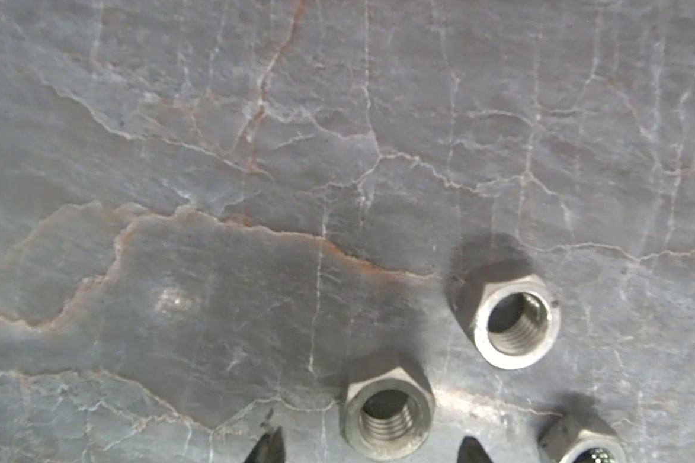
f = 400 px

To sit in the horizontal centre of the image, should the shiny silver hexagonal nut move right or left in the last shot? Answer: left
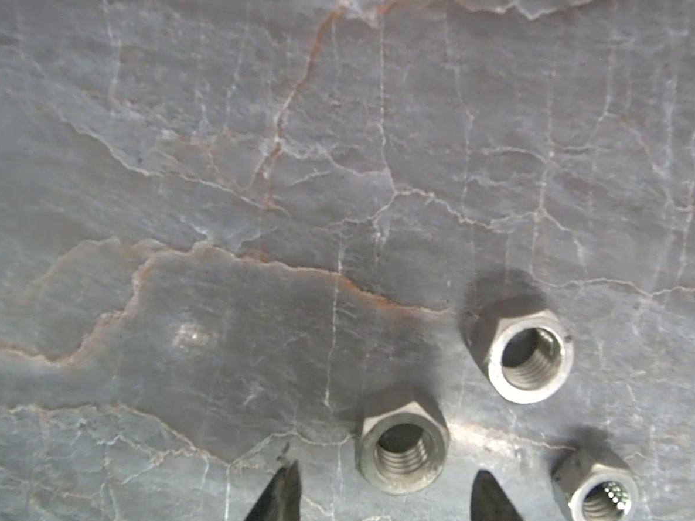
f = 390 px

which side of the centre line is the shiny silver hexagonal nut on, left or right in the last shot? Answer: right
